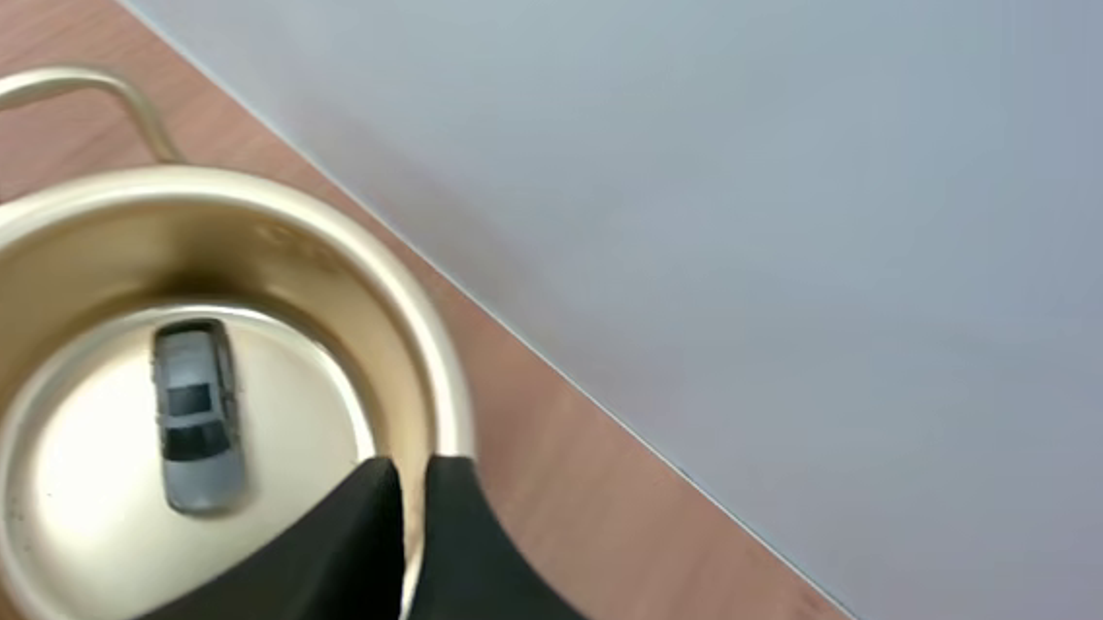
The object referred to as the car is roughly 3 inches long.
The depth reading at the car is 10 inches.
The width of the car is 1 inch.
